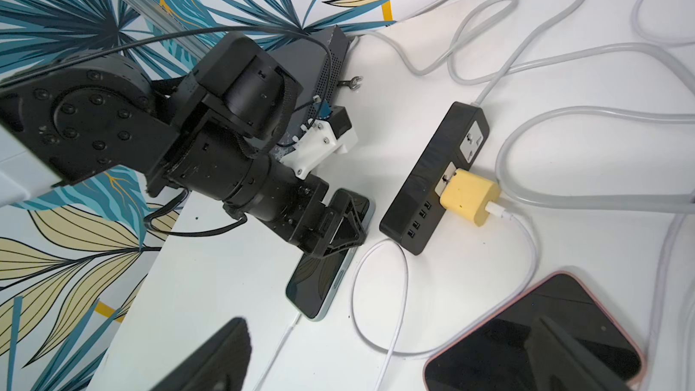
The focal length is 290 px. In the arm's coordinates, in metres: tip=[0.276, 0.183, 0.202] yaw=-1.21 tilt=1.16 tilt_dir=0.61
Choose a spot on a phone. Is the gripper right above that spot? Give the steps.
Phone: pixel (478, 379)
Spot straight below the gripper: (504, 369)
Offset right in the picture ≈ -0.021 m
Offset up in the picture ≈ -0.006 m
Picture right, in the arm's axes = (cos(yaw), sin(yaw)) = (cos(-1.21), sin(-1.21)) = (0.353, -0.936)
Picture up, in the arm's axes = (-sin(yaw), cos(yaw)) = (0.936, 0.353)
Move = offset right * picture right + offset up * picture up = -0.021 * (0.353, -0.936) + (-0.006) * (0.936, 0.353) = (-0.013, 0.018) m
New position = tip + move = (0.276, 0.183) + (-0.013, 0.018) = (0.263, 0.201) m
Distance to move = sqrt((-0.013)^2 + 0.018^2) = 0.022 m
Lined up (within 0.02 m)? 0.022 >= 0.02, so no
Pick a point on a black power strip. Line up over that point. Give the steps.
Black power strip: pixel (415, 211)
Spot straight below the gripper: (504, 369)
Offset right in the picture ≈ -0.050 m
Offset up in the picture ≈ 0.119 m
Picture right, in the arm's axes = (cos(yaw), sin(yaw)) = (cos(-1.21), sin(-1.21)) = (0.353, -0.936)
Picture up, in the arm's axes = (-sin(yaw), cos(yaw)) = (0.936, 0.353)
Move = offset right * picture right + offset up * picture up = -0.050 * (0.353, -0.936) + 0.119 * (0.936, 0.353) = (0.094, 0.089) m
New position = tip + move = (0.276, 0.183) + (0.094, 0.089) = (0.370, 0.272) m
Distance to move = sqrt(0.094^2 + 0.089^2) = 0.129 m
Lined up before moving (within 0.02 m)? 0.129 >= 0.02, so no
